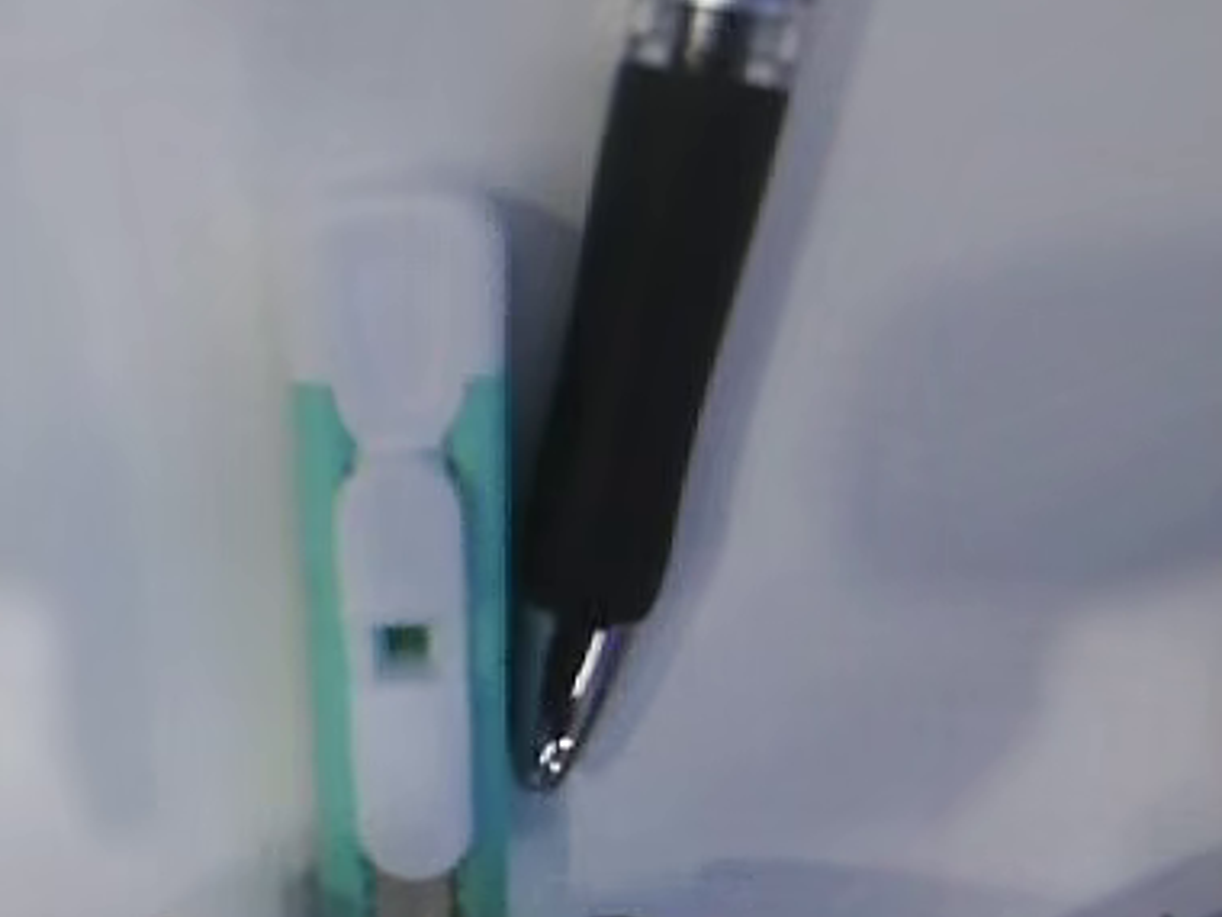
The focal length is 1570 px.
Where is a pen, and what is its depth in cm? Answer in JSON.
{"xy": [702, 91], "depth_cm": 10.5}
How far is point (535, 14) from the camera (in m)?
0.112
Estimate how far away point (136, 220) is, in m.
0.117
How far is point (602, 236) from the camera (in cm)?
11.0
